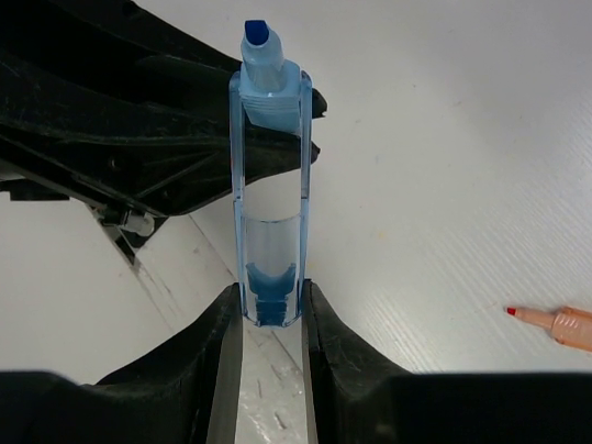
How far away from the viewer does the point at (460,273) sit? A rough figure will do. 35 cm.
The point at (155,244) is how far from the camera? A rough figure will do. 47 cm.
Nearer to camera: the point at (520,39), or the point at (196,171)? The point at (196,171).
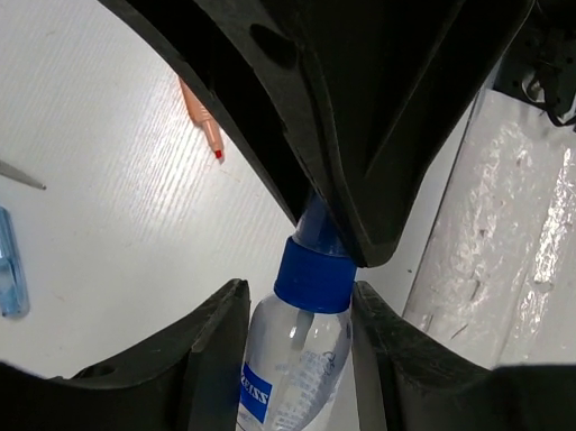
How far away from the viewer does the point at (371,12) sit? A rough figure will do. 9 cm.
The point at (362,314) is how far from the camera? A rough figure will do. 11 cm.
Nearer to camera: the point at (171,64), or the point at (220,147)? The point at (171,64).
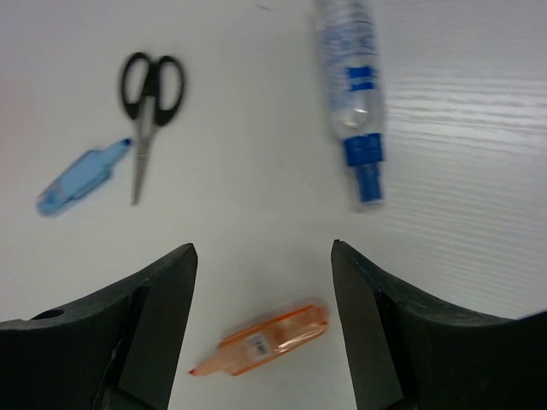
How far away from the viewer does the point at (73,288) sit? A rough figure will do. 30 cm.
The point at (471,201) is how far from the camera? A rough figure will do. 19 cm.
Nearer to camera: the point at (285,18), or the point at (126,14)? The point at (285,18).
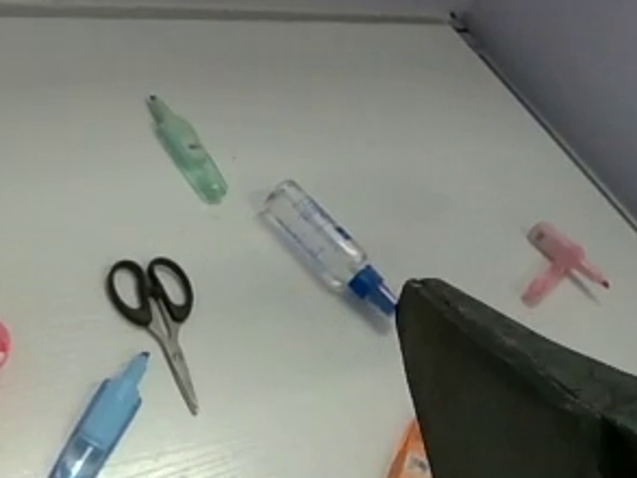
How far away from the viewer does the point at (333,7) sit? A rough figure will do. 96 cm.
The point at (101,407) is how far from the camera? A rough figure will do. 48 cm.
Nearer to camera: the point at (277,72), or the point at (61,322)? The point at (61,322).
